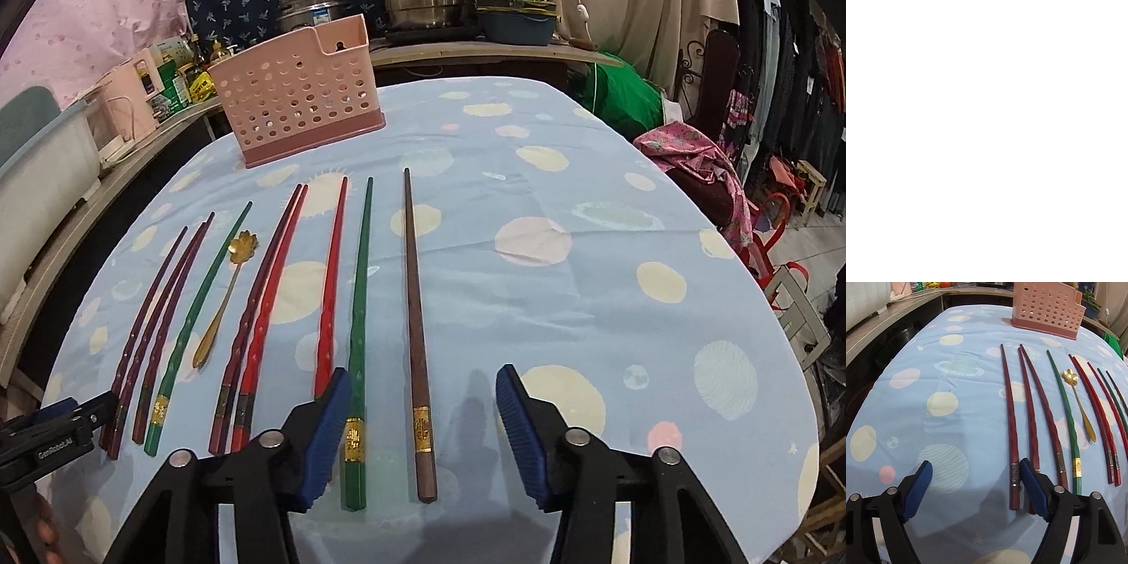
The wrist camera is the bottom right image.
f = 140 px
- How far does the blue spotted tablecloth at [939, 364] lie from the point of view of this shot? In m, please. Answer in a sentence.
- The blue spotted tablecloth at [939, 364] appears at a camera distance of 0.189 metres.
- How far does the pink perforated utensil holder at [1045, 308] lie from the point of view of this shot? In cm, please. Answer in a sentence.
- Seen from the camera, the pink perforated utensil holder at [1045, 308] lies at a depth of 22.8 centimetres.
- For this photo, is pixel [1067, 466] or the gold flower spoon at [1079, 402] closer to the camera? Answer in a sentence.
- Of pixel [1067, 466] and the gold flower spoon at [1079, 402], the one in front from the camera's view is pixel [1067, 466].
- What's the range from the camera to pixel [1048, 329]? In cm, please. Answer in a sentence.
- The estimated depth of pixel [1048, 329] from the camera is 27.6 centimetres.
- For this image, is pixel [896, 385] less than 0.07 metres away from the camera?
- No.
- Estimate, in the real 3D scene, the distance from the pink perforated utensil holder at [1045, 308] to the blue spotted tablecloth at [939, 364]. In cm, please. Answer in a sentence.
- The pink perforated utensil holder at [1045, 308] and the blue spotted tablecloth at [939, 364] sit about 27.3 centimetres from each other.
